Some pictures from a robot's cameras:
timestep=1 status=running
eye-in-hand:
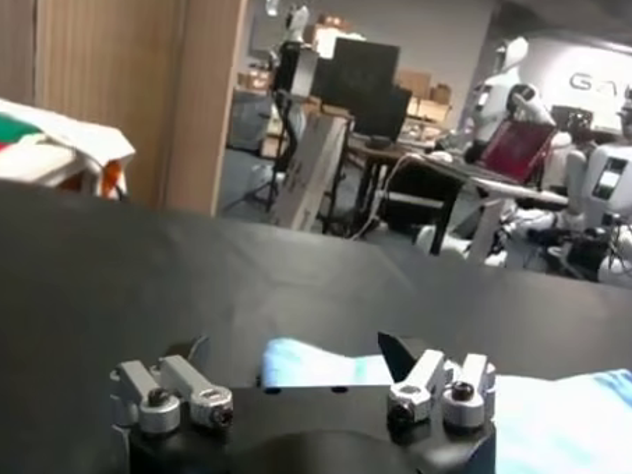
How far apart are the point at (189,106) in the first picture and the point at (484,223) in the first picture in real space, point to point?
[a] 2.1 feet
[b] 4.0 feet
b
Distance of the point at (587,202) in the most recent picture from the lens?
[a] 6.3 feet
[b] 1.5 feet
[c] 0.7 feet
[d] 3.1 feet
a
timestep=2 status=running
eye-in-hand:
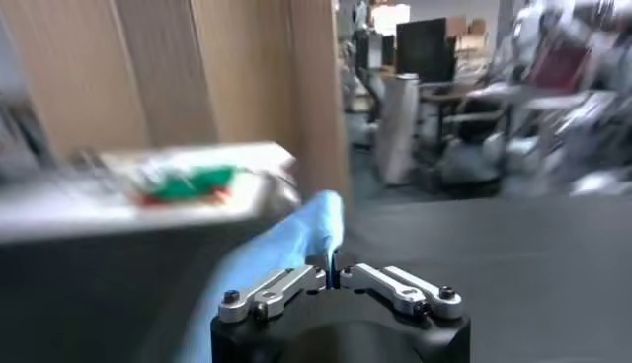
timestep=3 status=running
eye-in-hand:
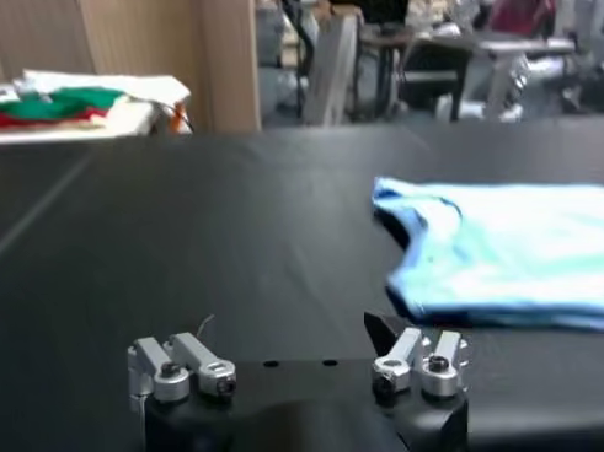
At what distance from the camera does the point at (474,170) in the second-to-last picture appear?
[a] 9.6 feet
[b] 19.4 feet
a
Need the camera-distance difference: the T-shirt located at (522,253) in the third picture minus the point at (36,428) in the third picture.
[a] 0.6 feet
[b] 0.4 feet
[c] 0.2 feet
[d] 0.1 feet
b
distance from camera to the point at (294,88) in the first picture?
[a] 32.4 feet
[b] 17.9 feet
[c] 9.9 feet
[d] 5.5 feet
c
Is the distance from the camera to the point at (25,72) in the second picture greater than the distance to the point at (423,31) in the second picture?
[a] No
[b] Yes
a
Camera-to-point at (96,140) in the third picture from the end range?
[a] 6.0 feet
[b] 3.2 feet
b
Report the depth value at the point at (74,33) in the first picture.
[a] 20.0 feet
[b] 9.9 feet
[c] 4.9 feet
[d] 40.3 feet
c
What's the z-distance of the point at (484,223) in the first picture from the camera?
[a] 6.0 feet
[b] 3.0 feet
a
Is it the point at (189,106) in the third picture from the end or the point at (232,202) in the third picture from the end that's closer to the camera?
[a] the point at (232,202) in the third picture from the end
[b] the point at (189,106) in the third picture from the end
b
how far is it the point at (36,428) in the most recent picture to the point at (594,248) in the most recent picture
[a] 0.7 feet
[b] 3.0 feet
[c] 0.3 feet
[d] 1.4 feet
d
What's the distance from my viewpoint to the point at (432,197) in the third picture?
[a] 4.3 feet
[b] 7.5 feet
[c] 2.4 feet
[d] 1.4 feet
d
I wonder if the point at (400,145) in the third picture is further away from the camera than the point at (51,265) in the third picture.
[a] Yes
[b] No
a
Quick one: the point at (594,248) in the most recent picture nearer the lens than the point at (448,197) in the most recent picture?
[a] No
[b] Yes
b
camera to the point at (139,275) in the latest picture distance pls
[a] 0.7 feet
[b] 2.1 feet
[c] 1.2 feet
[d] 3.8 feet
c
